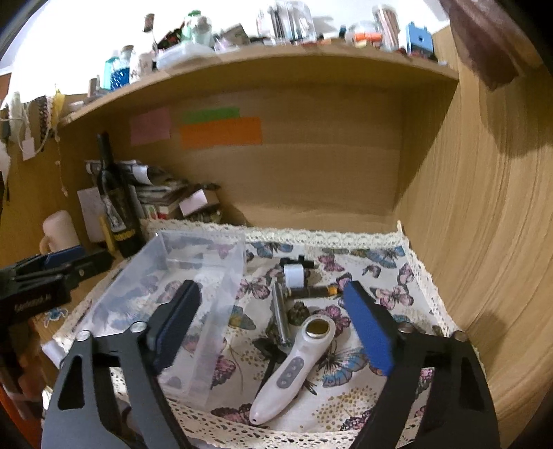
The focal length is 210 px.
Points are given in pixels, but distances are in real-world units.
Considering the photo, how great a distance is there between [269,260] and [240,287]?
0.286ft

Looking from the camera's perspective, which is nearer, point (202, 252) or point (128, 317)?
point (128, 317)

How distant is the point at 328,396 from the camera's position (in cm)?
16.6

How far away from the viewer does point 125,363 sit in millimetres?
48

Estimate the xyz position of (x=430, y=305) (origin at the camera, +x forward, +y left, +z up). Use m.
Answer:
(0.247, -0.247, -0.117)

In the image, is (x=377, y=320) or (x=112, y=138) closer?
(x=377, y=320)

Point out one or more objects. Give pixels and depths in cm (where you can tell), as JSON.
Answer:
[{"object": "wooden shelf", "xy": [277, 69], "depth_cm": 24.8}, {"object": "butterfly-print cloth", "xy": [380, 294], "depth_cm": 30.0}, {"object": "clear plastic bin", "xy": [162, 276]}, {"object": "wooden side wall", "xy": [484, 225]}, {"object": "white roll", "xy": [294, 275], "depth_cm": 32.1}, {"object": "metal rod", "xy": [281, 314], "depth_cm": 26.7}]

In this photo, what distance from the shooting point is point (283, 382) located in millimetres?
176

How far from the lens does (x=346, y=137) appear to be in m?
0.406

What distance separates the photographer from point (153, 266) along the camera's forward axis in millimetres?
328

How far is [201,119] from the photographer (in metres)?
0.436

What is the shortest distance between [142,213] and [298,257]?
0.364 m

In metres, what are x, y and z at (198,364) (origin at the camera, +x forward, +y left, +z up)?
(0.153, 0.064, -0.118)

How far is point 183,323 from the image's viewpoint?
0.278 feet

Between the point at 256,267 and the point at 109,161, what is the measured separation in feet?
1.250

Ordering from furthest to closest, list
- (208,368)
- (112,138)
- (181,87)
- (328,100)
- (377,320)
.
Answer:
(112,138)
(328,100)
(181,87)
(208,368)
(377,320)

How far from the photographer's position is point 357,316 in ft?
0.301

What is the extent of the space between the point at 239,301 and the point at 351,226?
0.328 m
